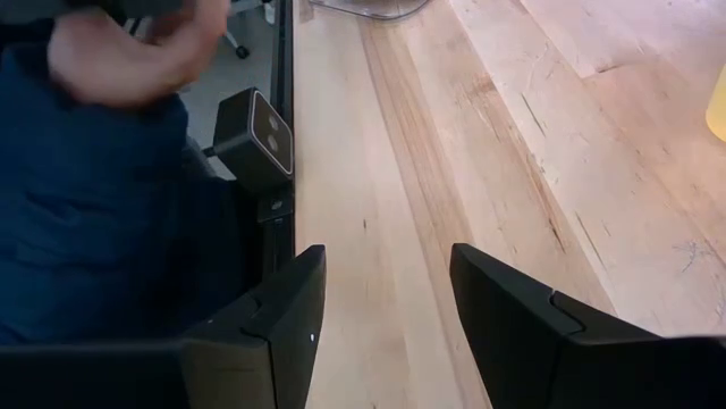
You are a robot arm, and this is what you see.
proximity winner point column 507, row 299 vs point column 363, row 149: Point column 507, row 299
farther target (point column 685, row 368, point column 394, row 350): Point column 394, row 350
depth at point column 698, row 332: 14 centimeters
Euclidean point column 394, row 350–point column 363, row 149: 13 centimeters
